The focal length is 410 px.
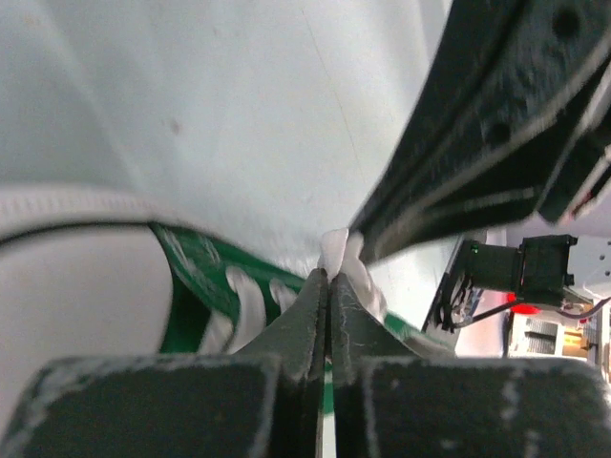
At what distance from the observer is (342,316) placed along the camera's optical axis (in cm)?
9.7

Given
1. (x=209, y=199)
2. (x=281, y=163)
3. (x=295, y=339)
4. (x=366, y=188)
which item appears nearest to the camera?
(x=295, y=339)

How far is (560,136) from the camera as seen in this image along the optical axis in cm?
12.4

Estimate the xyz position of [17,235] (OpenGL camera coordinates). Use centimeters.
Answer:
(-6.5, -0.1, -9.7)

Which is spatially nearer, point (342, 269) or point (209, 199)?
point (342, 269)

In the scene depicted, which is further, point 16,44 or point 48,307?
point 16,44

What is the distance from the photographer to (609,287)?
1.320 ft

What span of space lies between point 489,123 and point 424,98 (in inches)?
0.99

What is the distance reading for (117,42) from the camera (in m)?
0.144

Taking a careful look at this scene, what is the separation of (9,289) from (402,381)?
0.092m

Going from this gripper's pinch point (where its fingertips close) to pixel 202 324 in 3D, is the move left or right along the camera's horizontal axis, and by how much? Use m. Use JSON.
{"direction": "left", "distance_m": 0.039}

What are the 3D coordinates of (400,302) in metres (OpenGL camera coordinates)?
(0.090, -0.069, -0.380)

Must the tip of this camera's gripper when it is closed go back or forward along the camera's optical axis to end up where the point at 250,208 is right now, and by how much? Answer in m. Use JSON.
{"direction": "forward", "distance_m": 0.055}

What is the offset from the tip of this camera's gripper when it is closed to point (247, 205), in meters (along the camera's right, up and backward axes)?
(-0.037, 0.029, -0.053)

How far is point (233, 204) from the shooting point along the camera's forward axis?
19.4 centimetres

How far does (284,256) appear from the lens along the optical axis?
9.07 inches

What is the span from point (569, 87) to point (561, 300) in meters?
0.439

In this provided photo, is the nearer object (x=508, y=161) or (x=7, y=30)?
(x=7, y=30)

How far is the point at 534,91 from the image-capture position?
0.107m

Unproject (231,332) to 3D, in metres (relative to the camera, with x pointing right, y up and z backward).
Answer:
(-0.023, -0.032, -0.129)

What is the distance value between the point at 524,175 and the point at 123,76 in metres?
0.149

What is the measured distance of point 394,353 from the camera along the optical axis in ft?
0.249

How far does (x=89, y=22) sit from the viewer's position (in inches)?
5.34

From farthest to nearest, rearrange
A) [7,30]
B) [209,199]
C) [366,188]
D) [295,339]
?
[366,188] → [209,199] → [7,30] → [295,339]

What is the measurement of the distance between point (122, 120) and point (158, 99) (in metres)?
0.017

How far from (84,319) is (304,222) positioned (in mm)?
152

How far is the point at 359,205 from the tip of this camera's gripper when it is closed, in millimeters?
155
